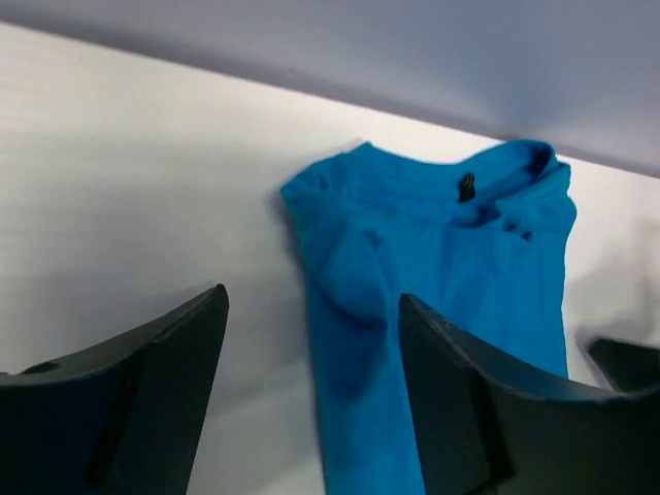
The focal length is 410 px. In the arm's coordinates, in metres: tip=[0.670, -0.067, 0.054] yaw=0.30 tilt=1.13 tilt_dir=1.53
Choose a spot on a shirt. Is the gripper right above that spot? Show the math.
Shirt: pixel (443, 258)
Where the gripper would land: (274, 299)
Error right in the image ≈ 0.102 m
Error up in the image ≈ 0.025 m
Image right, in the arm's axes = (cos(yaw), sin(yaw)) = (cos(0.30), sin(0.30)) = (0.955, 0.296)
Image up, in the arm's axes = (-sin(yaw), cos(yaw)) = (-0.296, 0.955)
Move = error right · image right + error up · image up = 0.102 · (0.955, 0.296) + 0.025 · (-0.296, 0.955) = (0.090, 0.054) m
New position = tip + move = (0.670, -0.067) + (0.090, 0.054) = (0.760, -0.013) m
Distance to move = √(0.090² + 0.054²) = 0.105 m
Lined up (within 0.02 m)? 0.105 ≥ 0.02, so no
